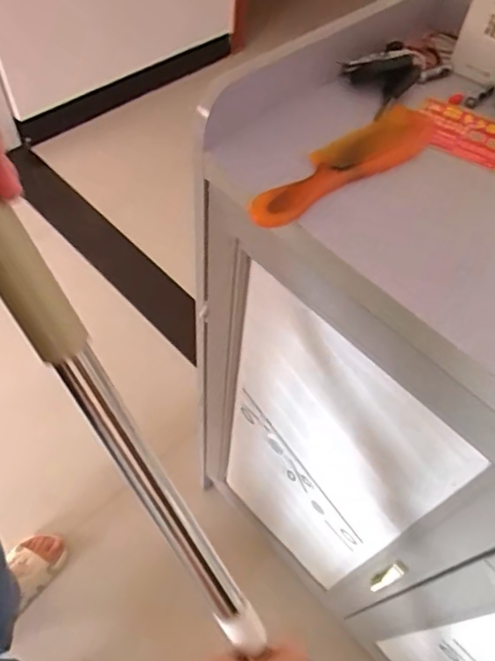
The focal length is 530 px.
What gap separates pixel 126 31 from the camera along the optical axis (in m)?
1.639

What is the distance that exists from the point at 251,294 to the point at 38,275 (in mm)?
276

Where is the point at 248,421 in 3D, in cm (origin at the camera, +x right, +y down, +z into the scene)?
(0.1, 13.0, 74.8)

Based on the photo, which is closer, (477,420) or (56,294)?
(56,294)

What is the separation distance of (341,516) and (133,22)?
5.030 ft

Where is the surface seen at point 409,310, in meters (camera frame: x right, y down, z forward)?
(0.116, -0.013, 0.381)

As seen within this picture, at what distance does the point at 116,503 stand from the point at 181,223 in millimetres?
1051

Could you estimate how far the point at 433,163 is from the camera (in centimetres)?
47.4

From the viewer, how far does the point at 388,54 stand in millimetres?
526

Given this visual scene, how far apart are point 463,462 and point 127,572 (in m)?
0.905

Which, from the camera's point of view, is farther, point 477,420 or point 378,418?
point 378,418

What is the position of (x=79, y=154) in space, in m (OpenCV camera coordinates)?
(-0.598, -0.618, 1.932)

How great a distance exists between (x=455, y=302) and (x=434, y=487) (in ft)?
0.641

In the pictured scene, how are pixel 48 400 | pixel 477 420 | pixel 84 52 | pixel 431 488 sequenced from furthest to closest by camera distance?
pixel 84 52
pixel 48 400
pixel 431 488
pixel 477 420

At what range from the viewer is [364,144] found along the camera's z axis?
46.1cm

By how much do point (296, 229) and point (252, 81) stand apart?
13.2 centimetres

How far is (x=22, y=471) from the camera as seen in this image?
3.836 feet

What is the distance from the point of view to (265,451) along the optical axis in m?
0.764

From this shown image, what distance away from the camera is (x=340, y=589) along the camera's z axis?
882 millimetres

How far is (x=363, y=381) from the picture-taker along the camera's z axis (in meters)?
0.481

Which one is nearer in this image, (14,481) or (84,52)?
(14,481)

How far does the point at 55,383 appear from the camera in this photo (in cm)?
121.1

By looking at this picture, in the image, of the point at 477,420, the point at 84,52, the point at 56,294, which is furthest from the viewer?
the point at 84,52
